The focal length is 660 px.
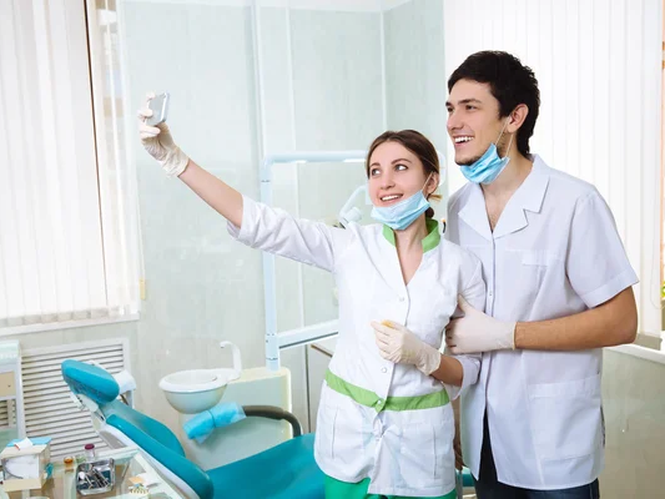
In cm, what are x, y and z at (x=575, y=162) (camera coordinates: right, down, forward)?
(92, -33, 252)

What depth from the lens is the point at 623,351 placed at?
2443 mm

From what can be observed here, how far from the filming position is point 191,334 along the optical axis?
10.4 ft

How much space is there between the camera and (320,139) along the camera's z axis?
3288mm

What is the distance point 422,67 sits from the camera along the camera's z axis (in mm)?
3315

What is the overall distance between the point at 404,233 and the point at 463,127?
0.28 meters

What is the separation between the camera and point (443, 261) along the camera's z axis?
1.49 meters

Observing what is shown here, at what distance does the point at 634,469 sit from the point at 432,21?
2169mm

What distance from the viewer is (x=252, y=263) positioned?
325 centimetres

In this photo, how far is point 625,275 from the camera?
4.65ft

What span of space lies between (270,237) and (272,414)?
1.61 metres

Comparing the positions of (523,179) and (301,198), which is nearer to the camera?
(523,179)

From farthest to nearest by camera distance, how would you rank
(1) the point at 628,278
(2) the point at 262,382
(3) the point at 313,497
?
1. (2) the point at 262,382
2. (3) the point at 313,497
3. (1) the point at 628,278

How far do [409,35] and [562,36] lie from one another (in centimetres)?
102

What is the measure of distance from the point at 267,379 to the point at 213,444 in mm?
377

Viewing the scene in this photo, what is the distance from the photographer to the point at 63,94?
3.21 meters

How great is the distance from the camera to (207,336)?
3.19m

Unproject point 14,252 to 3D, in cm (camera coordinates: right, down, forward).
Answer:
(-156, 2, 320)

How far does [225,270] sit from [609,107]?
5.96 ft

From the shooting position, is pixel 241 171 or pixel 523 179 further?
pixel 241 171

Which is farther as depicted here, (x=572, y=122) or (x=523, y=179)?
(x=572, y=122)

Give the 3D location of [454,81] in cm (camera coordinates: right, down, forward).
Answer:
(29, -40, 158)

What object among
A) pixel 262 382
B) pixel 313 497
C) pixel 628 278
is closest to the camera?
pixel 628 278
